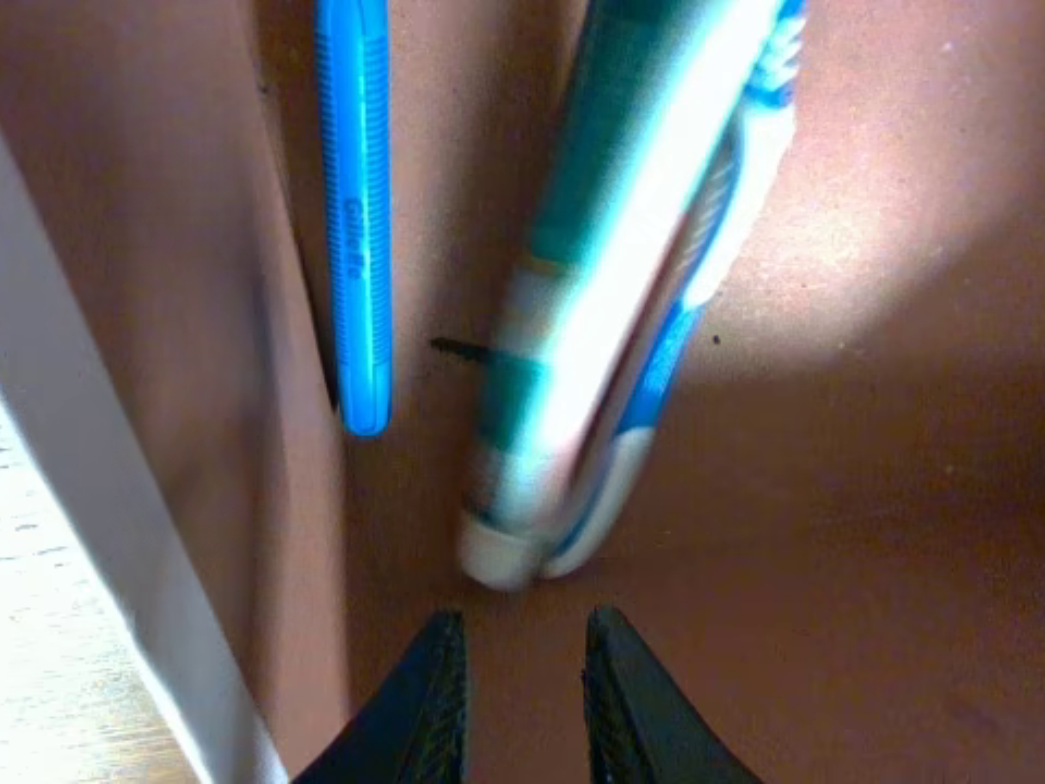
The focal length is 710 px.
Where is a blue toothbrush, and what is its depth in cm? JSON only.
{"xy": [349, 33], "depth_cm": 10.9}
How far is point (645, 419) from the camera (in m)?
0.161
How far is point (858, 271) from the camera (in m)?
0.155
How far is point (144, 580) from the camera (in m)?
0.064
